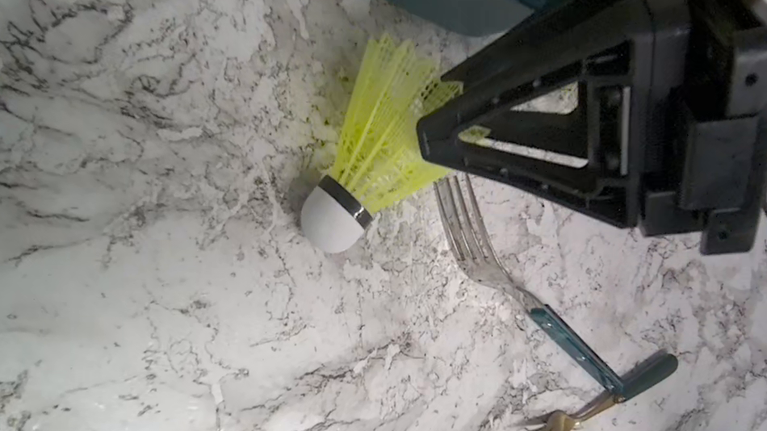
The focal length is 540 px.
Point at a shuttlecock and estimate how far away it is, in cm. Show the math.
Location: (379, 173)
Edges: (339, 135), (442, 176)
Apparent span = sqrt((442 - 339)^2 + (176 - 135)^2) = 111 px
Physical span ≈ 4.3 cm
Depth = focal length * physical span / apparent span = 540 * 4.3 / 111 = 20.9 cm
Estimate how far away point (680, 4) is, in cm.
14.4
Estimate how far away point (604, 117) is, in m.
0.168
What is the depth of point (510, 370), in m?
0.319
